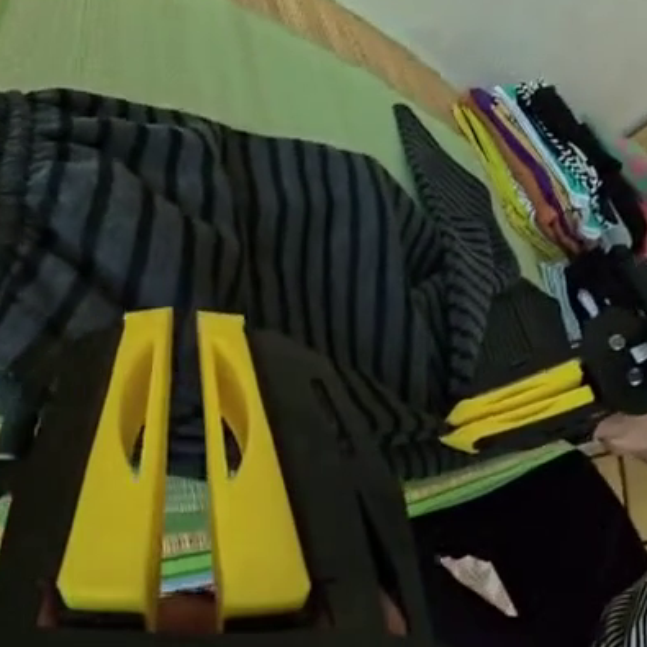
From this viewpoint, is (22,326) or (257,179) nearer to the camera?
(22,326)

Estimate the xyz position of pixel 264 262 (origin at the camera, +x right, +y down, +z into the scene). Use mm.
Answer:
(-49, -52, 392)

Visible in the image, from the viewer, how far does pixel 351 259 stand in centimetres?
46.0

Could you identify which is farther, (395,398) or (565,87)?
(565,87)

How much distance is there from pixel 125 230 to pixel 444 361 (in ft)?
1.307

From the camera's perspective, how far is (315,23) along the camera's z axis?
812 millimetres

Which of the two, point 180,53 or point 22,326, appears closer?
point 22,326

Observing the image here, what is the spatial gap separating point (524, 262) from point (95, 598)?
3.793ft

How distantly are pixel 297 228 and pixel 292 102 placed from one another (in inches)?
11.23

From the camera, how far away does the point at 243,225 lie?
1.269ft

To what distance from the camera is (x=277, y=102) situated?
585mm

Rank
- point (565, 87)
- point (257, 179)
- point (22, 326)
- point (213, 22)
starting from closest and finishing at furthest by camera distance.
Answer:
point (22, 326) < point (257, 179) < point (213, 22) < point (565, 87)

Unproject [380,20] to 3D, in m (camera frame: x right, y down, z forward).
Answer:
(0.194, -0.767, 1.061)

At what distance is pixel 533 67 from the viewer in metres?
1.334

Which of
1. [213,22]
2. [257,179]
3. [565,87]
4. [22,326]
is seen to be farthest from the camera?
[565,87]

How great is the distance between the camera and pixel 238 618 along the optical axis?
6.0 centimetres

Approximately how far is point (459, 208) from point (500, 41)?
809 mm

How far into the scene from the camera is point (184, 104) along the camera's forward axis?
454mm

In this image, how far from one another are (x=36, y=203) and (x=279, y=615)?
0.246 meters

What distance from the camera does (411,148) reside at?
0.802 metres

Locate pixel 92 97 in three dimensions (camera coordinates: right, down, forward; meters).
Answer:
(-0.161, -0.172, 0.286)

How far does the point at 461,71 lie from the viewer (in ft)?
4.247

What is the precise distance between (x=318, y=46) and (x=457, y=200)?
1.217ft
